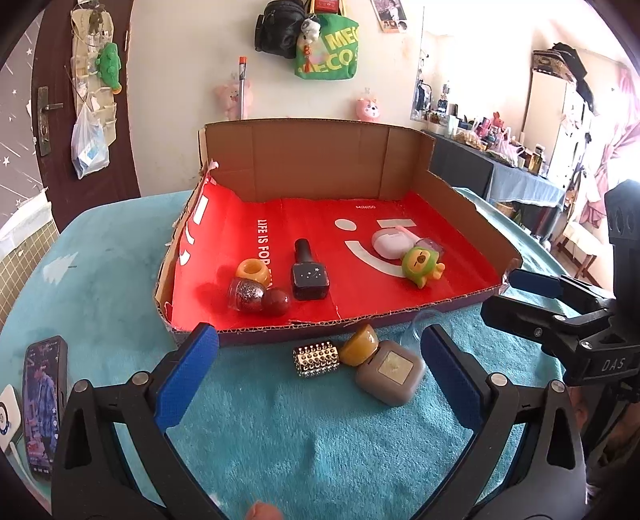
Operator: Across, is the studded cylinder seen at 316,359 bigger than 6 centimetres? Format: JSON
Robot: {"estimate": false}
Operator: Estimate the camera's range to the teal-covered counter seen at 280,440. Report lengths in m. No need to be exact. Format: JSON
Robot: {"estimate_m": 0.13}
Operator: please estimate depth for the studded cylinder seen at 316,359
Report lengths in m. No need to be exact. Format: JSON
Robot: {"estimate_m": 0.17}
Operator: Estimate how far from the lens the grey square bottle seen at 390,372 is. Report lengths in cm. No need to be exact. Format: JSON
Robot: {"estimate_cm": 17}
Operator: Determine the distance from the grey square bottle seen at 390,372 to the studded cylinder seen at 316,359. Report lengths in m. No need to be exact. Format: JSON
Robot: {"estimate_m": 0.06}
